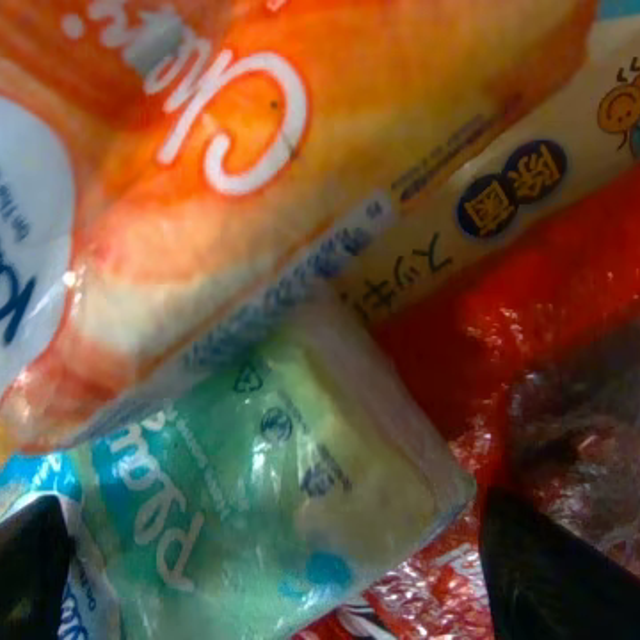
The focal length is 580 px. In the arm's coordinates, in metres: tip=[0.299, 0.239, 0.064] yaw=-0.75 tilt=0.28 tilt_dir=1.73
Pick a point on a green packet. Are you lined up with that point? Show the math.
Green packet: pixel (255, 498)
Going straight down, the gripper lands at: (271, 525)
Offset right in the picture ≈ 0.001 m
Offset up in the picture ≈ 0.016 m
Picture right, in the arm's axes = (cos(yaw), sin(yaw)) = (cos(-0.75), sin(-0.75)) = (0.732, -0.682)
Picture up, in the arm's axes = (-sin(yaw), cos(yaw)) = (0.682, 0.732)
Move = offset right × picture right + offset up × picture up = 0.001 × (0.732, -0.682) + 0.016 × (0.682, 0.732) = (0.012, 0.011) m
Target = tip + move = (0.299, 0.239) + (0.012, 0.011) = (0.311, 0.250) m
Length of the move = √(0.012² + 0.011²) = 0.016 m
Lined up (within 0.02 m)? 0.016 < 0.02, so yes
